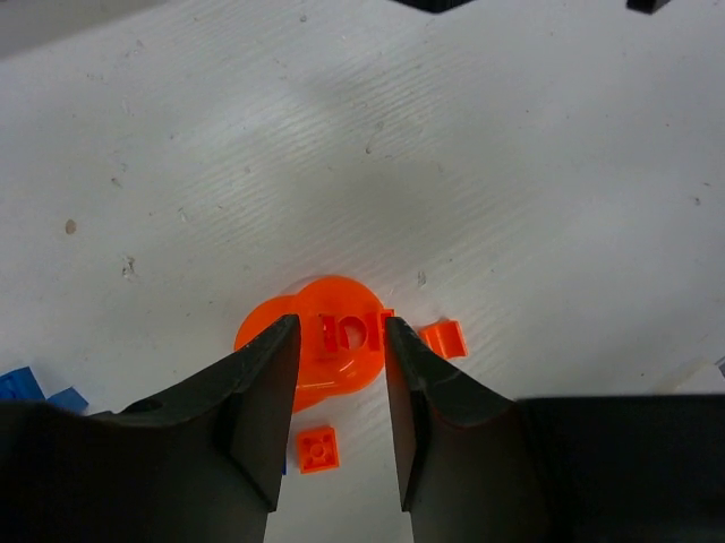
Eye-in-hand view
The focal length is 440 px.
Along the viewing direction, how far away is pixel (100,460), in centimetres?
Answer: 4.1
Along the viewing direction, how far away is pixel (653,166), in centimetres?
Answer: 21.9
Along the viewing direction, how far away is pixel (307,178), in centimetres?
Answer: 18.9
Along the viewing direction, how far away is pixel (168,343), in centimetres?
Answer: 17.7
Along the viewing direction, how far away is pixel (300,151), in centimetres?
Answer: 18.9
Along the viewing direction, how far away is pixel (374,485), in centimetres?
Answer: 19.0
